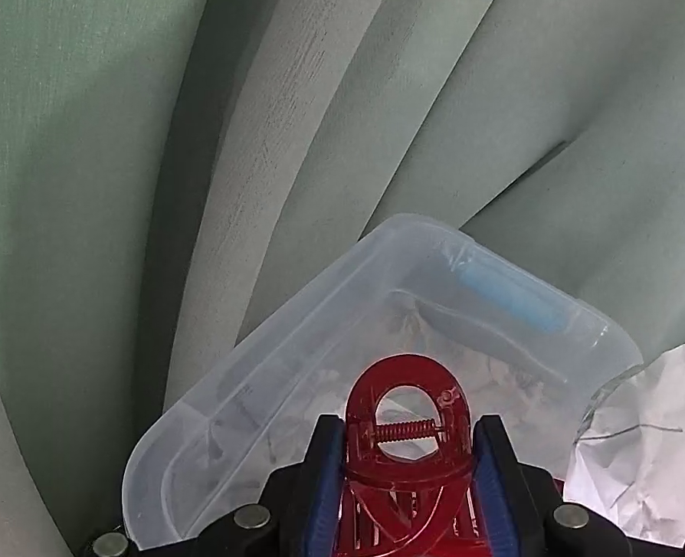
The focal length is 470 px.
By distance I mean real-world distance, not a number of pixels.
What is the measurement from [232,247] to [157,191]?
0.073 m

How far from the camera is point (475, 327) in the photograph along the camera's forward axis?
1.164 feet

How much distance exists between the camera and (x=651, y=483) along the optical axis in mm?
94

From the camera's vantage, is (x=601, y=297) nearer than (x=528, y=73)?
No

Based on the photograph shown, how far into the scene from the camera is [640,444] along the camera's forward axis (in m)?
0.101

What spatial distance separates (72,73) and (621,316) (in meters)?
0.464

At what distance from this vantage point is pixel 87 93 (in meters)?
0.183

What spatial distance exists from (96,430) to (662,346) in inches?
21.04

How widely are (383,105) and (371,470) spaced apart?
225 millimetres

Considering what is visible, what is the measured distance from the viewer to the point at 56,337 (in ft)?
0.848

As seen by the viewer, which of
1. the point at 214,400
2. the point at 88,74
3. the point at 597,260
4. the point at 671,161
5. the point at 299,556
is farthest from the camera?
the point at 597,260

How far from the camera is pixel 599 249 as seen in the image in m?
0.368

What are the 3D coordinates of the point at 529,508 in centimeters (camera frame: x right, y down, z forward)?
(3.4, 4.3, 7.6)

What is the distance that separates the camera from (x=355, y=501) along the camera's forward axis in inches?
4.33

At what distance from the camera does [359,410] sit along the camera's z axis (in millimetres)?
121

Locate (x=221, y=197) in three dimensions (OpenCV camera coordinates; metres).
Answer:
(-0.057, -0.038, 0.213)

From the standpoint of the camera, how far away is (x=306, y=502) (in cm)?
8.2

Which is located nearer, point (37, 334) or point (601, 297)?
point (37, 334)

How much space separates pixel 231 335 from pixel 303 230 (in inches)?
3.40

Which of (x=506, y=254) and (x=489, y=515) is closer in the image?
(x=489, y=515)

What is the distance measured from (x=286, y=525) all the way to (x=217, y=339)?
19.1cm

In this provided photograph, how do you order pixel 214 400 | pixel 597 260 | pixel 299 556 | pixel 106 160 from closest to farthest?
1. pixel 299 556
2. pixel 214 400
3. pixel 106 160
4. pixel 597 260

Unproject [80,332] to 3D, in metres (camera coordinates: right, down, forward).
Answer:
(-0.172, 0.032, 0.272)
